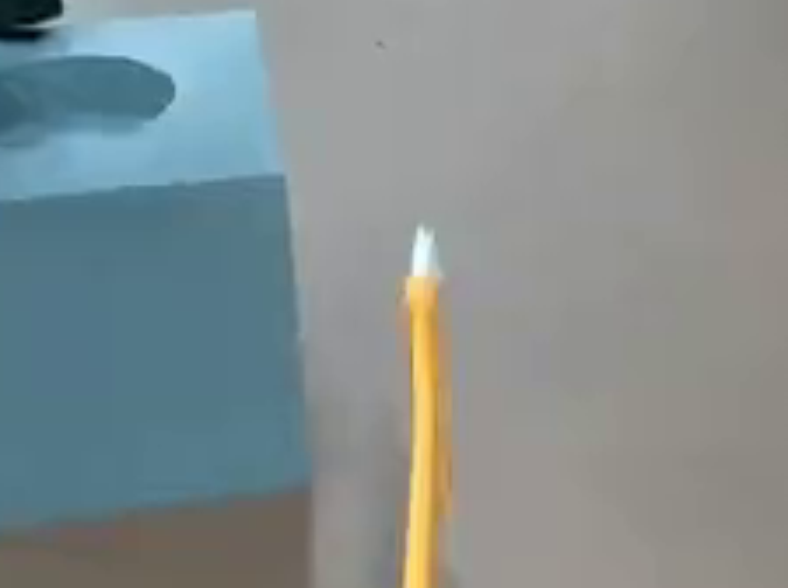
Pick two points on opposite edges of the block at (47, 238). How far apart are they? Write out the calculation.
Real size ≈ 10.6 cm
Edge pixels: (29, 43), (74, 520)
Apparent size = √((74 - 29)² + (520 - 43)²) = 479 px
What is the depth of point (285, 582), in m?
0.276
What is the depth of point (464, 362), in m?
0.345
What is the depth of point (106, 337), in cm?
26.8
